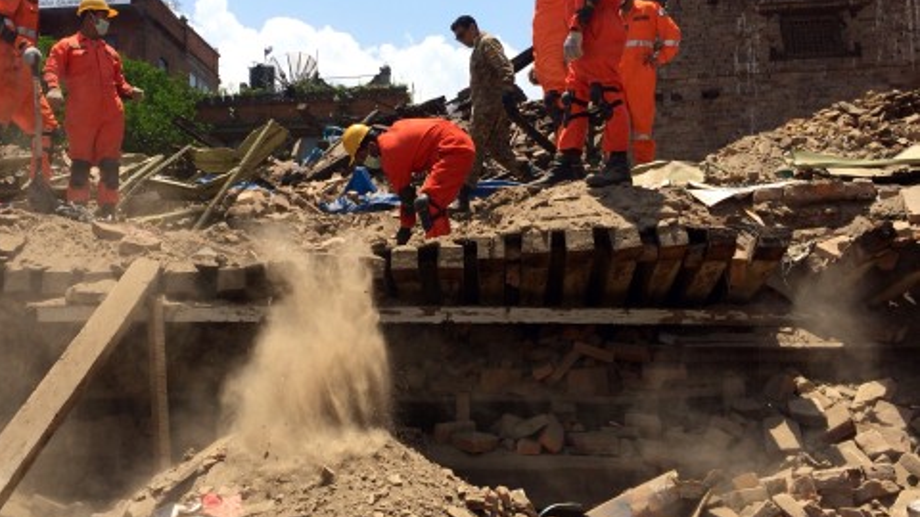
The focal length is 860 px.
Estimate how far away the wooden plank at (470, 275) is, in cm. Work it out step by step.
Endpoints: (468, 238), (471, 304)
Physical size ≈ 38.0 cm
Size in pixels = sqrt((471 - 468)^2 + (304 - 238)^2) = 66 px
Distance from the camera = focal length * physical size / size in pixels = 860 * 38.0 / 66 = 495.2 cm
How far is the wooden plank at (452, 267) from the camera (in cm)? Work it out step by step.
Endpoints: (450, 239), (450, 304)
Physical size ≈ 35.8 cm
Size in pixels = 304 - 239 = 65 px
Distance from the camera = focal length * physical size / size in pixels = 860 * 35.8 / 65 = 473.7 cm
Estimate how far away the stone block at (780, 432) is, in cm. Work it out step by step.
Endpoints: (782, 416), (783, 454)
Physical size ≈ 20.7 cm
Size in pixels = sqrt((783 - 782)^2 + (454 - 416)^2) = 38 px
Distance from the camera = focal length * physical size / size in pixels = 860 * 20.7 / 38 = 468.5 cm
